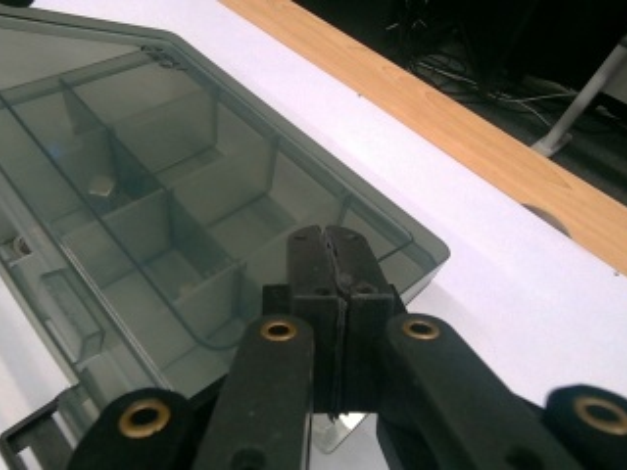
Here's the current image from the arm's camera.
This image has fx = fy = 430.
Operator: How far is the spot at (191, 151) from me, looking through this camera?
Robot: About 238 mm
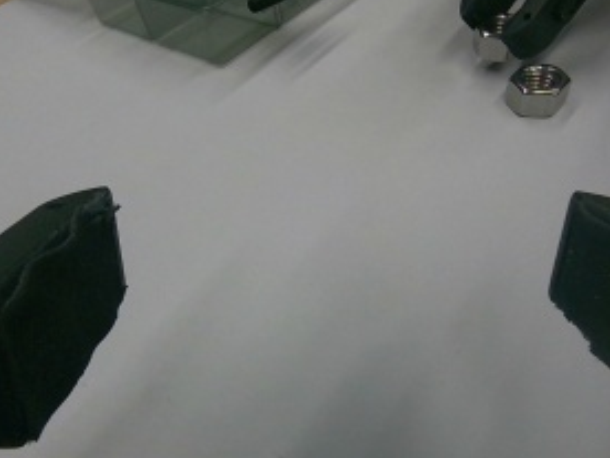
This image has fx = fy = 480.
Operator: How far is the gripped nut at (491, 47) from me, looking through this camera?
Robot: About 214 mm
